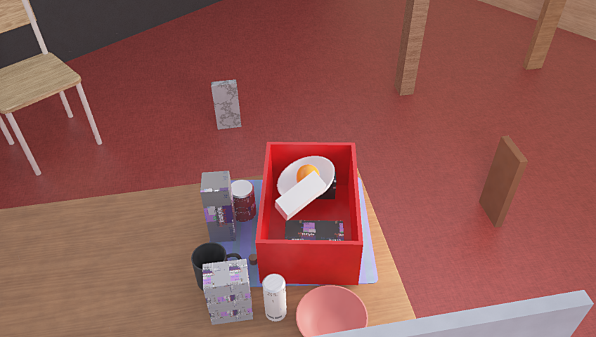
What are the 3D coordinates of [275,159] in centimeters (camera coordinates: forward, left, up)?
(151.9, 6.7, 2.7)

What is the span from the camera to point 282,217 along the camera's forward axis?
148.9 cm

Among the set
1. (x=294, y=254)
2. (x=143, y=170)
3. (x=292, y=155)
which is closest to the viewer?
(x=294, y=254)

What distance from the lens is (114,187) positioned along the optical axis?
275.6 centimetres

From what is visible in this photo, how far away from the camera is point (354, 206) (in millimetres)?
1338

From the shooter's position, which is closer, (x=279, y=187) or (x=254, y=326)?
(x=254, y=326)

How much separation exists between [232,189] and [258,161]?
4.839ft

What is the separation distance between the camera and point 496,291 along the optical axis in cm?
224.5

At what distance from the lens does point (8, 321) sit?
4.112 feet

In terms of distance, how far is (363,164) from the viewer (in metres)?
2.868

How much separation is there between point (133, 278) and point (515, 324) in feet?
3.367

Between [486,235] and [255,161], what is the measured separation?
4.293 feet

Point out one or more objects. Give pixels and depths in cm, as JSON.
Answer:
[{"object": "block", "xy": [300, 195], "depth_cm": 127.5}, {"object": "can", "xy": [244, 200], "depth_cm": 141.4}, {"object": "box", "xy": [228, 291], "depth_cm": 115.3}, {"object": "bowl", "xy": [330, 311], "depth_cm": 125.9}]

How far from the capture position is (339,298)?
4.151ft

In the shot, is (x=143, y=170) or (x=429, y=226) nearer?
(x=429, y=226)

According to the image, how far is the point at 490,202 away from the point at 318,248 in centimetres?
159.0

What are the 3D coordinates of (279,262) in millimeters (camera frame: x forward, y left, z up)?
(1259, 47, -238)

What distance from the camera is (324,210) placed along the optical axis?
1505 millimetres
